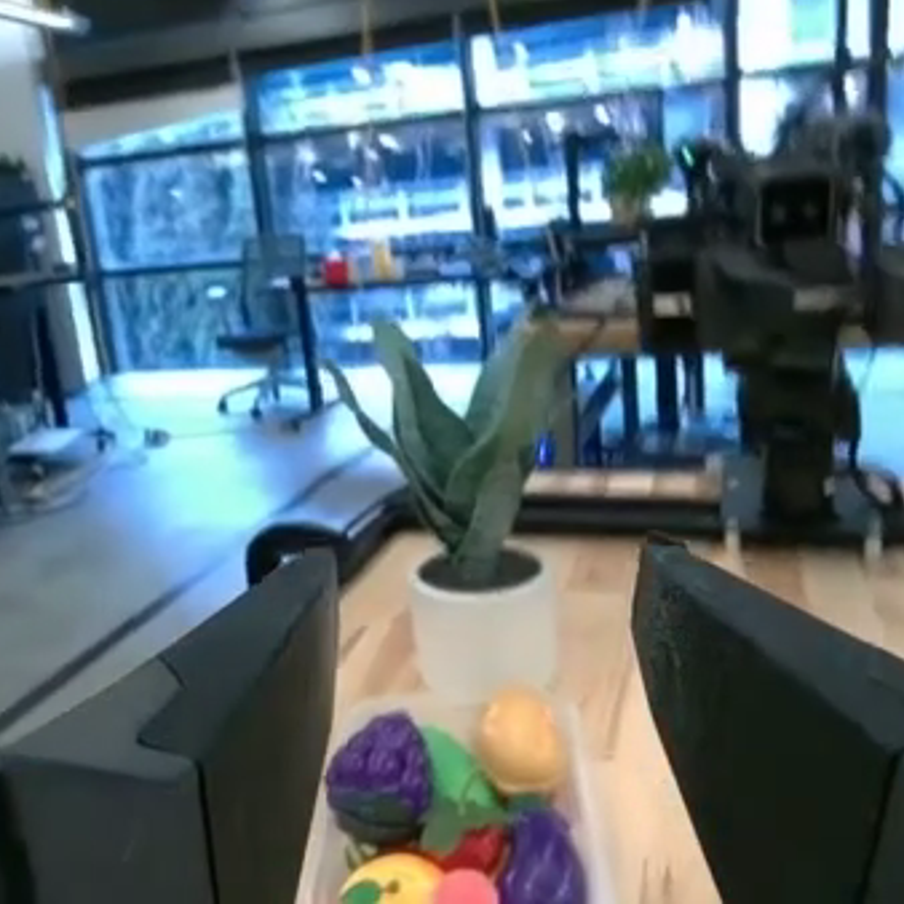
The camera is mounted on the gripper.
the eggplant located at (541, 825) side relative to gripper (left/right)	right
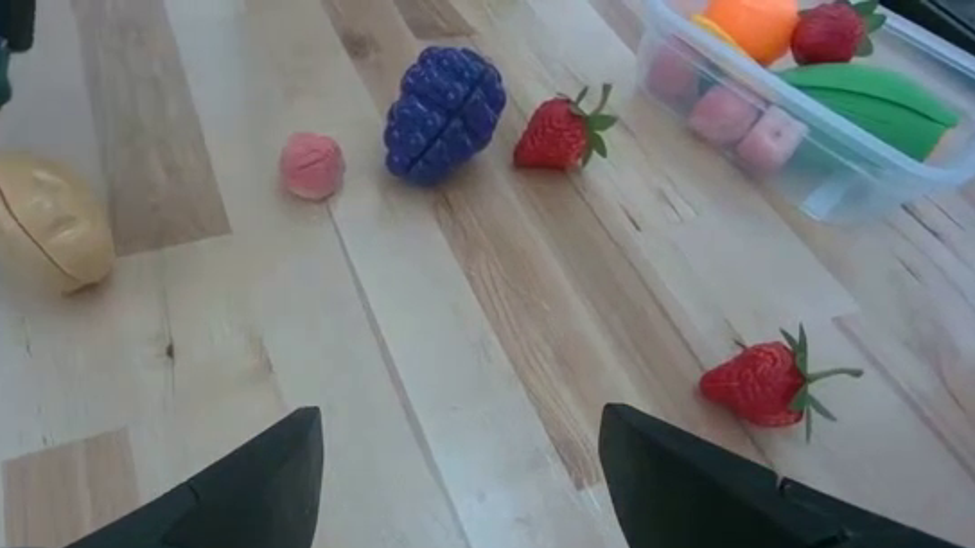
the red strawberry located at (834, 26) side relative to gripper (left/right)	right
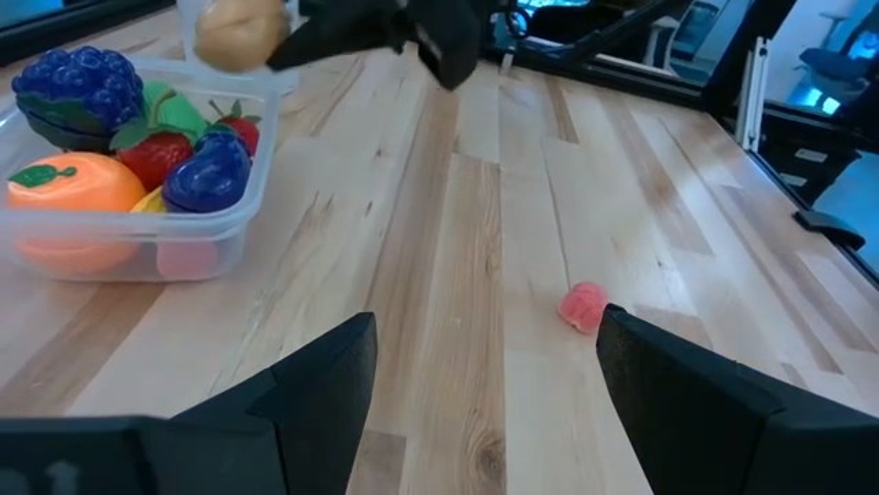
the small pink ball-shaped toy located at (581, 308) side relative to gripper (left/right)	right
